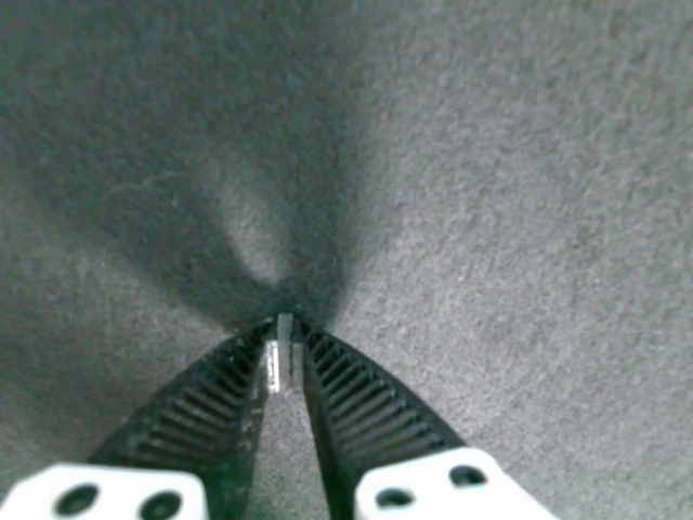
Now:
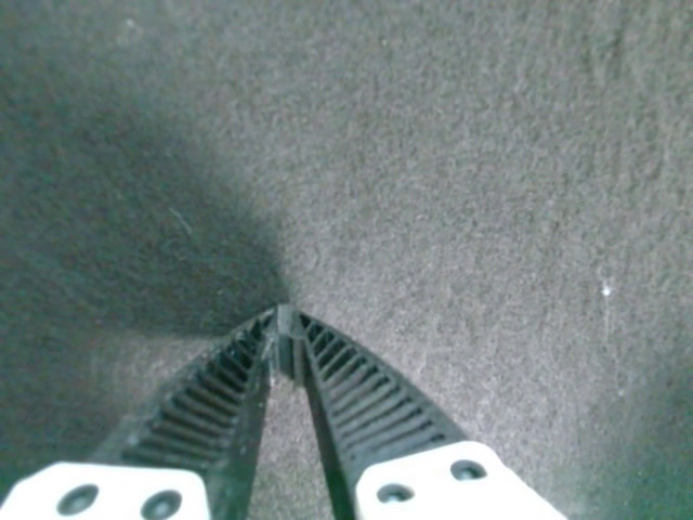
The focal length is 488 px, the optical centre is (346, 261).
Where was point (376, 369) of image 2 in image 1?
on the gripper
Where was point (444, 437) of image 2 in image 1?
on the gripper
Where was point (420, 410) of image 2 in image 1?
on the gripper
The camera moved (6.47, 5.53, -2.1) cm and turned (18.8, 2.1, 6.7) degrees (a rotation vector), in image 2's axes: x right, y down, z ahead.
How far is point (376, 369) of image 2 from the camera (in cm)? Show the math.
Match in image 1: it moves with the camera, so can't triangulate
Depth by eye ≈ 9.6 cm
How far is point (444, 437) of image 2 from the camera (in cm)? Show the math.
Match in image 1: it moves with the camera, so can't triangulate
Depth by eye ≈ 8.1 cm
